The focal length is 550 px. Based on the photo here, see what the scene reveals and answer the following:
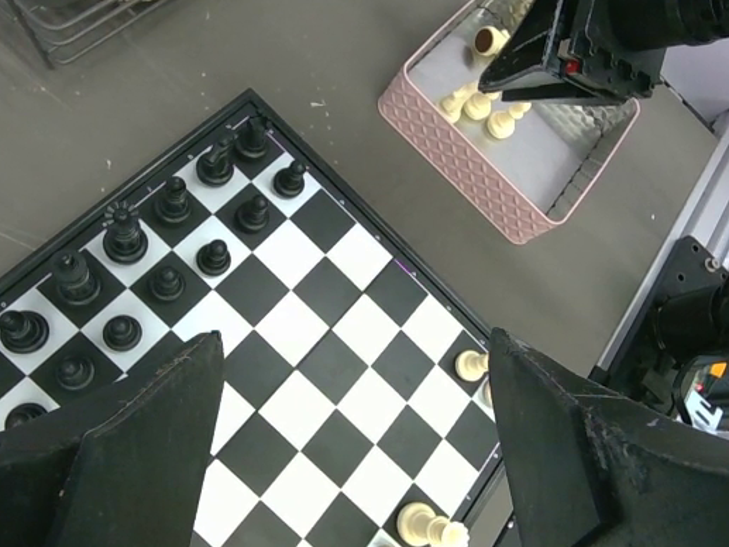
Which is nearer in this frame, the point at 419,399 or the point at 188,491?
the point at 188,491

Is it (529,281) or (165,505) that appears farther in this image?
(529,281)

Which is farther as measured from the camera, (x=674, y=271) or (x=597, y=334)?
(x=674, y=271)

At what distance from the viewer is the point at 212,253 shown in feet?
1.068

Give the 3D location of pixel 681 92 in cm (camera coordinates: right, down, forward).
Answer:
(36.7, -21.0, 64.1)

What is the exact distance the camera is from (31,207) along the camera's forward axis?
0.336 meters

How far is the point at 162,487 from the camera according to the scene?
103 millimetres

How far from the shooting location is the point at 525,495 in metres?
0.116

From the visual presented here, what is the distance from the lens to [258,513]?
318mm

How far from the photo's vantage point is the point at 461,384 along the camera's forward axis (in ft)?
1.271

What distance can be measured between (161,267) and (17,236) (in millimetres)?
90

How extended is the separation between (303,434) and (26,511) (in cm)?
28.8

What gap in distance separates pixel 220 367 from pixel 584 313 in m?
0.395

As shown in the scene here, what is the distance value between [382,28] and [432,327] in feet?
0.863

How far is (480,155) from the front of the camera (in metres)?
0.410

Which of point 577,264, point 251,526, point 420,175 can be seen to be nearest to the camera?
point 251,526

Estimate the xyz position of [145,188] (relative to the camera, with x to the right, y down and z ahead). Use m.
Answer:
(-0.139, -0.054, 0.345)

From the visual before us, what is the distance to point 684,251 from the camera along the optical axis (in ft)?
1.710

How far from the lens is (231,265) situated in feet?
1.150

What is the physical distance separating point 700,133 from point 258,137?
48.6 cm

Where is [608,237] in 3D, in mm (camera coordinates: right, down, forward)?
(221, -33, 503)

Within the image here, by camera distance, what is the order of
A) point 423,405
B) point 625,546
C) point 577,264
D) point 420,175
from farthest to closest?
point 577,264
point 420,175
point 423,405
point 625,546

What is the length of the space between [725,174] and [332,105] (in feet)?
1.418
